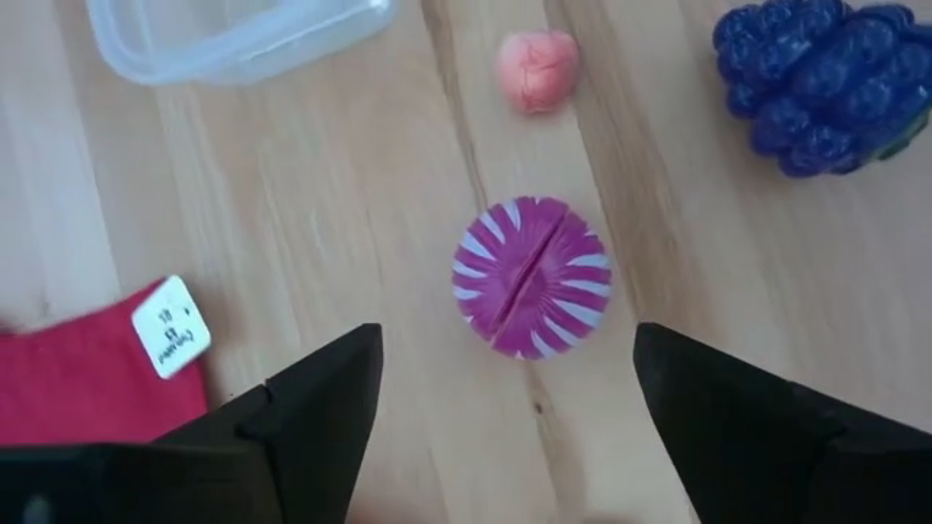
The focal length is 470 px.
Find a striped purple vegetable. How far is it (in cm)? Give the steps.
Location: (532, 270)
Edge pixels: (479, 217), (581, 336)
Size in the image = sqrt((581 - 479)^2 + (336 - 217)^2) = 157 px
Real size ≈ 5.1 cm
Distance = focal length * real size / size in the image = 470 * 5.1 / 157 = 15.3 cm
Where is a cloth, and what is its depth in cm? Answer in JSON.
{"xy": [85, 393], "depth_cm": 23.1}
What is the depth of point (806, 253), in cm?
16.4
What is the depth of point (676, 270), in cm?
17.4
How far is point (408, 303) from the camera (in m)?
0.198
